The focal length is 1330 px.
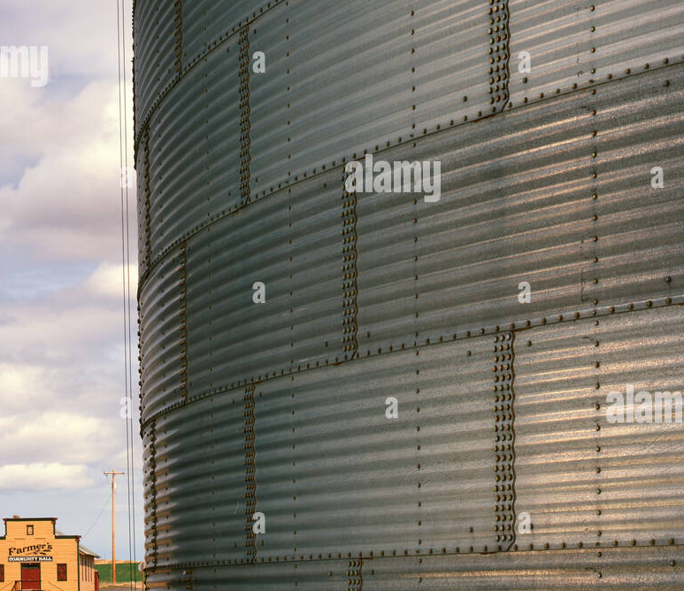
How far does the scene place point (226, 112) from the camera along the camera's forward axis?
14.0 m

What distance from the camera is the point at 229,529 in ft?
44.4

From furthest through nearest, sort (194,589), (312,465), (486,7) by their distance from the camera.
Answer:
(194,589) > (312,465) > (486,7)

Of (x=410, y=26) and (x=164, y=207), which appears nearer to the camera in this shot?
(x=410, y=26)

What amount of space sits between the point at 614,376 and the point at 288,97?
16.4 ft

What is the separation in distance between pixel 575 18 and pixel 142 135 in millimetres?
11074

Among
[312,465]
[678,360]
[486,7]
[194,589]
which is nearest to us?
[678,360]

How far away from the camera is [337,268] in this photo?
11.5 metres

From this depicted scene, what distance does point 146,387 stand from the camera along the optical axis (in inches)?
734

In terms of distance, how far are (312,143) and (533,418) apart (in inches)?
151

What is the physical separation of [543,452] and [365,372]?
7.31ft

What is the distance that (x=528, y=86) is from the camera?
9549mm

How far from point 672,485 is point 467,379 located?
6.73ft

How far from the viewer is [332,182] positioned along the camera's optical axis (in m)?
11.7

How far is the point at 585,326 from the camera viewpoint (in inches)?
354

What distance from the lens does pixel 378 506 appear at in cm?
1079

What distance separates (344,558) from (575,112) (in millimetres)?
4261

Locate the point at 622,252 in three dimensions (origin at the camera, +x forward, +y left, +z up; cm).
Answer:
(877, -186, 29)

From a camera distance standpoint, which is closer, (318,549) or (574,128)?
(574,128)

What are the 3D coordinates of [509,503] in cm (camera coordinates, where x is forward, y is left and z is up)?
(951, -119, -147)

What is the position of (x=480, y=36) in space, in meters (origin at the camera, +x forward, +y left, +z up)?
(10.03, -1.05, 1.96)

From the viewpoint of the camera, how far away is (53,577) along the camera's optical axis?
7381cm

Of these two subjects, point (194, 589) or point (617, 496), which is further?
point (194, 589)
